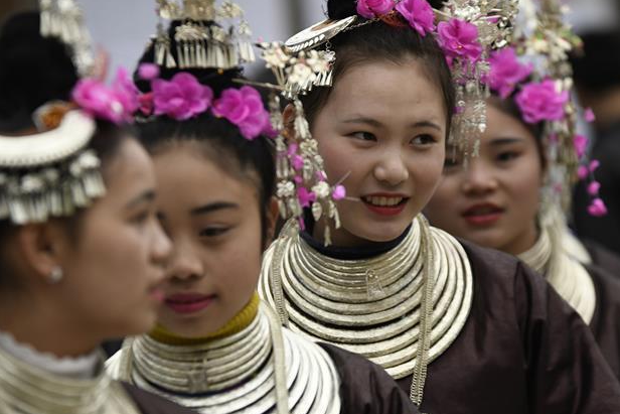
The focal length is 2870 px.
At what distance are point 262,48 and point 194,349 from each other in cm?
72

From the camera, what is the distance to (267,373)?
5.44 metres

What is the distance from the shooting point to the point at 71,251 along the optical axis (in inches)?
172

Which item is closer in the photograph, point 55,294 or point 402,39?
point 55,294

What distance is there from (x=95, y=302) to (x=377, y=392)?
1327 millimetres

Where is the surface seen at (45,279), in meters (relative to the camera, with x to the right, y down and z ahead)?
(-0.40, 0.11, 4.39)

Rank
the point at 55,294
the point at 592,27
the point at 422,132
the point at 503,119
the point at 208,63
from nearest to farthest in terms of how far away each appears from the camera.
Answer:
the point at 55,294
the point at 208,63
the point at 422,132
the point at 503,119
the point at 592,27

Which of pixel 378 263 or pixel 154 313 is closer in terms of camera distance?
pixel 154 313

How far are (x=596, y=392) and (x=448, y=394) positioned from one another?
0.37 metres

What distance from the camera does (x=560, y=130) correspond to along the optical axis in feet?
26.4

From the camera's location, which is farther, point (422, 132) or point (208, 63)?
point (422, 132)

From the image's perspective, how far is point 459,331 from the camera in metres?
6.44

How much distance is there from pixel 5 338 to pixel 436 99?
6.73 feet

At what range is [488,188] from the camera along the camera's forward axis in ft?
25.2

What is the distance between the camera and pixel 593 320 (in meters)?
7.75

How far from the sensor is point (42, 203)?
4.25 meters

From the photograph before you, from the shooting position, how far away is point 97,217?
436 centimetres

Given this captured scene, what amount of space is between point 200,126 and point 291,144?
0.59 m

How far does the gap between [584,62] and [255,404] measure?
9714 mm

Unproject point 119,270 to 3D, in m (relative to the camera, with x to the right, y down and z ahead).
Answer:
(-0.29, 0.10, 4.42)

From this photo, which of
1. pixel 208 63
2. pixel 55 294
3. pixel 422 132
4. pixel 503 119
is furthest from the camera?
pixel 503 119

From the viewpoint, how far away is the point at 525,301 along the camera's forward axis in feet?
21.6

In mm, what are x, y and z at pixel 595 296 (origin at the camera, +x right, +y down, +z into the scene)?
(783, 246, 7887)
